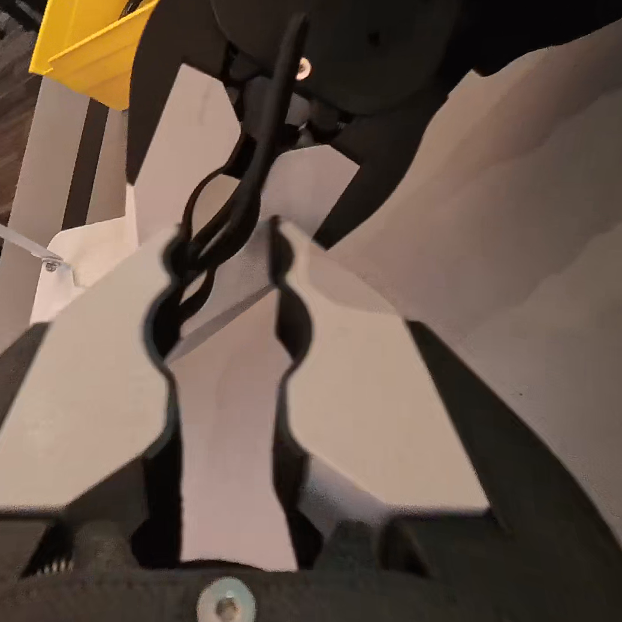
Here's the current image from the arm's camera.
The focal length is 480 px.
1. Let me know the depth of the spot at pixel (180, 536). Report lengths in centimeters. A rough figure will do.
34 cm
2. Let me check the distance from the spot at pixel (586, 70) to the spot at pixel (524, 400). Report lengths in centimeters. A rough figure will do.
18 cm
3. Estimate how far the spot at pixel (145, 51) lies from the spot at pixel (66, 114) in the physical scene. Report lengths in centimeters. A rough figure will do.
54 cm
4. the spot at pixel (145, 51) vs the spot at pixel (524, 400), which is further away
The spot at pixel (524, 400)
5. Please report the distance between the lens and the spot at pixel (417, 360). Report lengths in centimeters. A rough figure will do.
9 cm
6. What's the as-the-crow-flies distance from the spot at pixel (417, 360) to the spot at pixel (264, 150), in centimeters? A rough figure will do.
8 cm
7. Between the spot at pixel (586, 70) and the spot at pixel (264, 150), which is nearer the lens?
The spot at pixel (264, 150)
